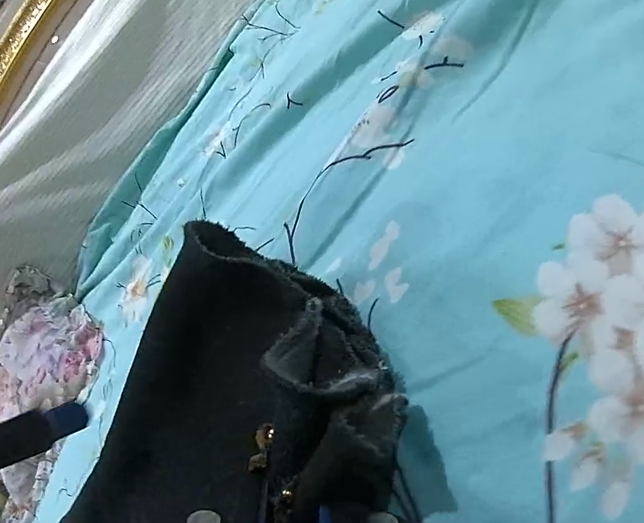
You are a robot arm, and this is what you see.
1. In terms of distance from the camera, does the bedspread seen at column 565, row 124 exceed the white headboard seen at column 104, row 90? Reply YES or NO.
NO
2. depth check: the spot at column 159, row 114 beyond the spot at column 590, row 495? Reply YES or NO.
YES
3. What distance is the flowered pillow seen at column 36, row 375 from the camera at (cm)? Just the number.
53.0
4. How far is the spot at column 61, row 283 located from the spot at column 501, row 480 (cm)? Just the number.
73.9
